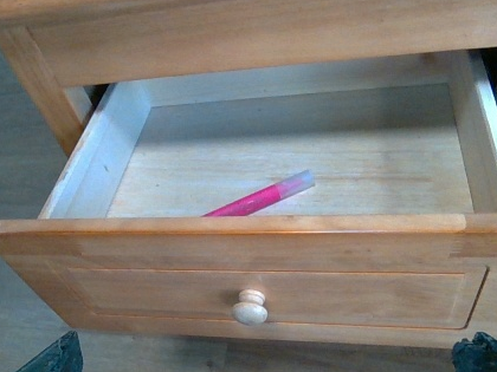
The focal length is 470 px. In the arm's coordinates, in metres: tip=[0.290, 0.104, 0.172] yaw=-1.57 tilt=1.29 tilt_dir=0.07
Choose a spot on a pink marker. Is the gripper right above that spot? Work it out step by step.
Pink marker: pixel (263, 195)
Going straight down, the gripper lands: below the image
Error right in the image ≈ -0.022 m
Error up in the image ≈ 0.269 m
Image right, in the arm's axes = (cos(yaw), sin(yaw)) = (cos(-1.57), sin(-1.57)) = (0.001, -1.000)
Image up, in the arm's axes = (-sin(yaw), cos(yaw)) = (1.000, 0.001)
Move = error right * image right + error up * image up = -0.022 * (0.001, -1.000) + 0.269 * (1.000, 0.001) = (0.269, 0.022) m
Target = tip + move = (0.290, 0.104) + (0.269, 0.022) = (0.559, 0.126) m
Length of the move = sqrt(0.269^2 + 0.022^2) = 0.270 m
Lined up (within 0.02 m)? 0.270 >= 0.02, so no
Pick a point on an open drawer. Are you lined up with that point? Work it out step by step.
Open drawer: pixel (357, 297)
Going straight down, the gripper lands: below the image
Error right in the image ≈ 0.038 m
Error up in the image ≈ 0.134 m
Image right, in the arm's axes = (cos(yaw), sin(yaw)) = (cos(-1.57), sin(-1.57)) = (0.001, -1.000)
Image up, in the arm's axes = (-sin(yaw), cos(yaw)) = (1.000, 0.001)
Move = error right * image right + error up * image up = 0.038 * (0.001, -1.000) + 0.134 * (1.000, 0.001) = (0.134, -0.038) m
Target = tip + move = (0.290, 0.104) + (0.134, -0.038) = (0.424, 0.066) m
Length of the move = sqrt(0.134^2 + (-0.038)^2) = 0.139 m
Lined up (within 0.02 m)? 0.139 >= 0.02, so no
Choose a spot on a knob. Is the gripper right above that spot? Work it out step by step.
Knob: pixel (250, 306)
Going straight down, the gripper lands: below the image
Error right in the image ≈ -0.033 m
Error up in the image ≈ 0.132 m
Image right, in the arm's axes = (cos(yaw), sin(yaw)) = (cos(-1.57), sin(-1.57)) = (0.001, -1.000)
Image up, in the arm's axes = (-sin(yaw), cos(yaw)) = (1.000, 0.001)
Move = error right * image right + error up * image up = -0.033 * (0.001, -1.000) + 0.132 * (1.000, 0.001) = (0.132, 0.033) m
Target = tip + move = (0.290, 0.104) + (0.132, 0.033) = (0.422, 0.137) m
Length of the move = sqrt(0.132^2 + 0.033^2) = 0.136 m
Lined up (within 0.02 m)? 0.136 >= 0.02, so no
